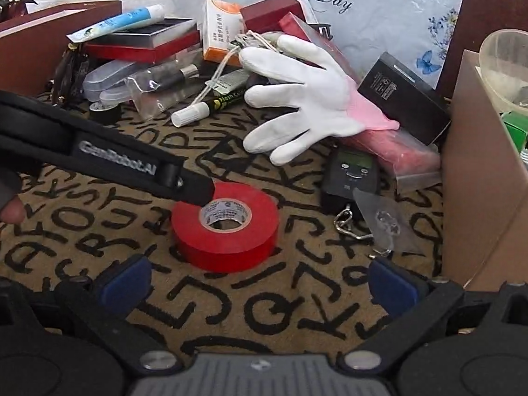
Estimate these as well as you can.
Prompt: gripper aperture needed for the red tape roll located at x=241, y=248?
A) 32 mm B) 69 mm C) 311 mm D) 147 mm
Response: B) 69 mm

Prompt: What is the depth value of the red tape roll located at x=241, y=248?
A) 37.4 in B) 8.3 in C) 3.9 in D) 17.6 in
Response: B) 8.3 in

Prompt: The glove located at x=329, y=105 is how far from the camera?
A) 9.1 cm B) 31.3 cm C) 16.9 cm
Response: B) 31.3 cm

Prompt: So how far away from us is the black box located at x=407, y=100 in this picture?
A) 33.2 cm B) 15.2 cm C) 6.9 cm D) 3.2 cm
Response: A) 33.2 cm

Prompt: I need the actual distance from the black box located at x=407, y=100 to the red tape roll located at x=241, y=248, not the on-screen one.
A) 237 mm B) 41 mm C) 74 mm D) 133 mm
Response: A) 237 mm

